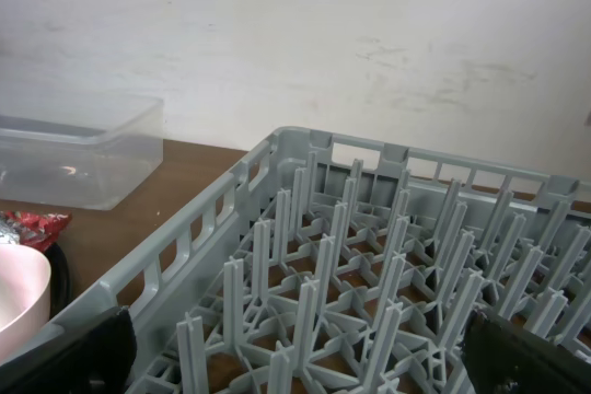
In this picture, the round black tray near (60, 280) is left of the gripper or right?
1. right
2. left
2.
Please estimate how far the round black tray lies ahead of the gripper tips along its pointing axis.
1. 32.2 centimeters
2. 58.4 centimeters
3. 17.8 centimeters
4. 9.8 centimeters
3.
